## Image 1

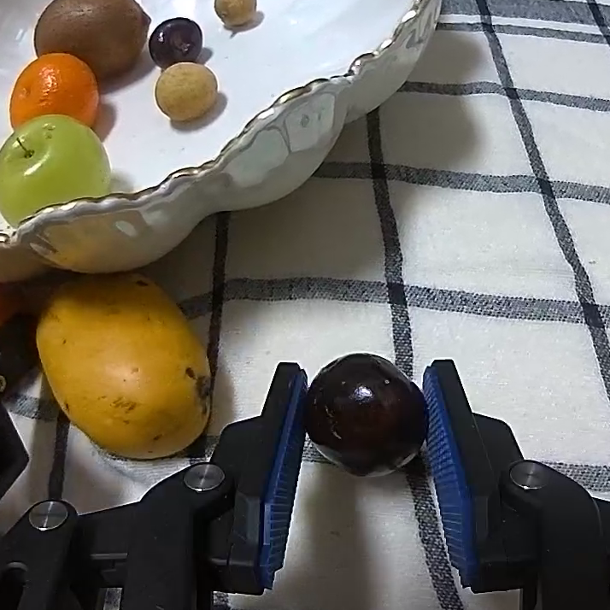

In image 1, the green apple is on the left.
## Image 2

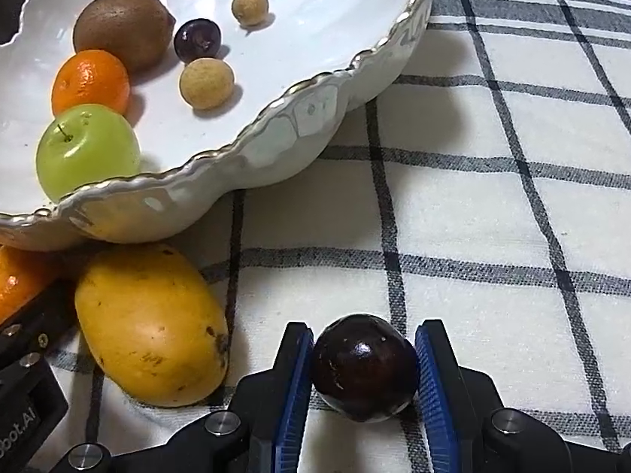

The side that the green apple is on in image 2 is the left.
